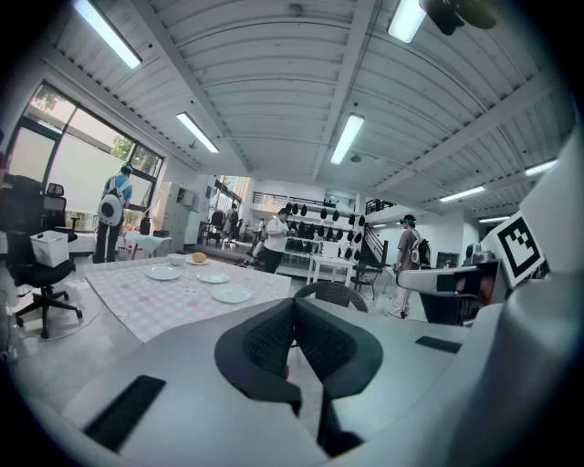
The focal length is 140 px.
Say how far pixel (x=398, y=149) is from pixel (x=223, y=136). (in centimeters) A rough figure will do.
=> 339 cm
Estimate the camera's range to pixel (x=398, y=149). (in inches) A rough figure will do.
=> 79 in
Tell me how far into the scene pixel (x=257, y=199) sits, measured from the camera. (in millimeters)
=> 5191 mm
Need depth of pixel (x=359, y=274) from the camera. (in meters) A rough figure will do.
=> 2.61 m
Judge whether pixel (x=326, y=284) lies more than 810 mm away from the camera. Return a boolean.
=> True
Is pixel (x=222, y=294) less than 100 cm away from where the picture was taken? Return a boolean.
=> True
